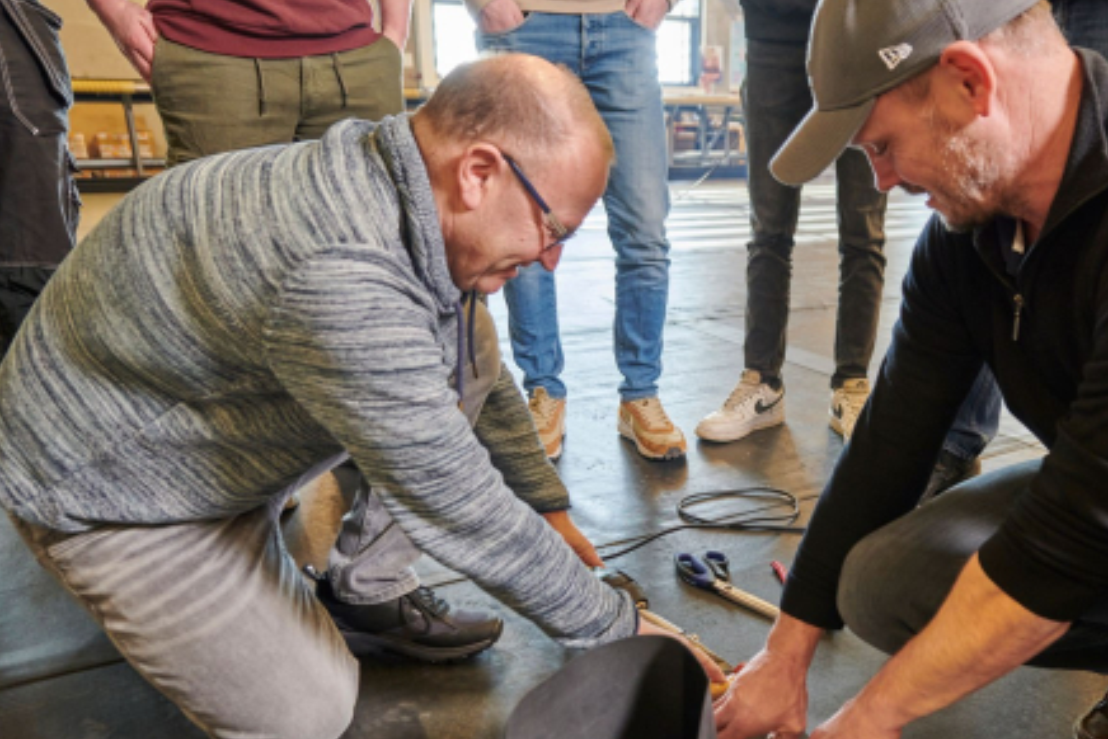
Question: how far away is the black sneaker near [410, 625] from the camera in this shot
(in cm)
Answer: About 177.7 cm.

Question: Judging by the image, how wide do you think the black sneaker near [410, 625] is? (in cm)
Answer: About 10.1 cm.

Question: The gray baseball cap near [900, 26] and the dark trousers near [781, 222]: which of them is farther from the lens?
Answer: The dark trousers.

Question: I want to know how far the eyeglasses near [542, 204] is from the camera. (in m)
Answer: About 1.327 m.

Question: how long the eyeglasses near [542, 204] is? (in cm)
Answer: About 12.3 cm.

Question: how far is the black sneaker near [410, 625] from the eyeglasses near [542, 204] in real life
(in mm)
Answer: About 745 mm.

